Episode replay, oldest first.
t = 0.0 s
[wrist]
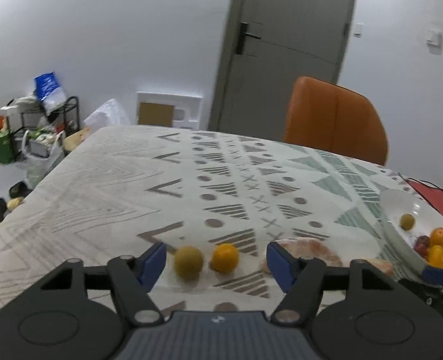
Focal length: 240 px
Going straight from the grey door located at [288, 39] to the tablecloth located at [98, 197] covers one hundred sixty-three centimetres.
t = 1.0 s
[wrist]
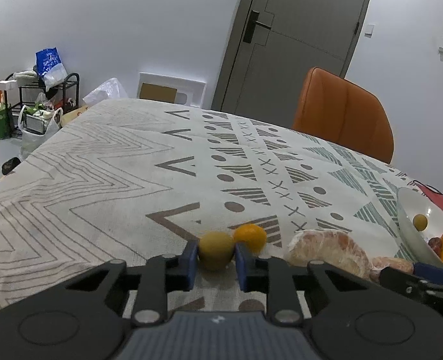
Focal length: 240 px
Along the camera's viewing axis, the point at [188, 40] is one hundred thirty-five centimetres out.
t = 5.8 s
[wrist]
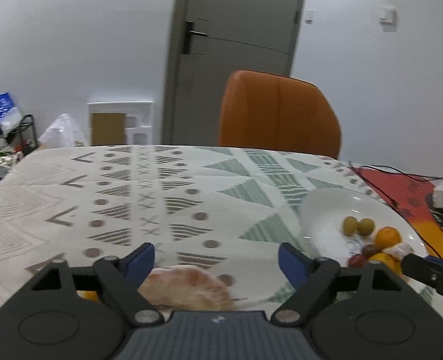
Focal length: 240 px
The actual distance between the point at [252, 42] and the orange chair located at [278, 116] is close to one hundred centimetres.
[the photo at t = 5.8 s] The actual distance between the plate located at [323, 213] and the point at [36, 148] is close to one hundred eighty-seven centimetres.
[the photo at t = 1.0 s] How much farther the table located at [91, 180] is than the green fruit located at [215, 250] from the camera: five centimetres.
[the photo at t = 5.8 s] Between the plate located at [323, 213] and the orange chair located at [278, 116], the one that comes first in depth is the plate.
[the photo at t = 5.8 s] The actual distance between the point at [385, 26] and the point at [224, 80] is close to one hundred ten centimetres.
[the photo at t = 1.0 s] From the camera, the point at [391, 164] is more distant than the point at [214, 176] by seventy-eight centimetres.
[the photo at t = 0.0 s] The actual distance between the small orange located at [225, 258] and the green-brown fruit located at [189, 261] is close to three centimetres.
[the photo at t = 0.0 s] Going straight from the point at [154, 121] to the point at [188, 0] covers eighty-seven centimetres.
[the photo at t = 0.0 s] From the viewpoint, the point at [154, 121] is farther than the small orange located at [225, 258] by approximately one hundred thirty-eight centimetres.
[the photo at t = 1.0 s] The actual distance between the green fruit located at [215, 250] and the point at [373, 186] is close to thirty-four centimetres.
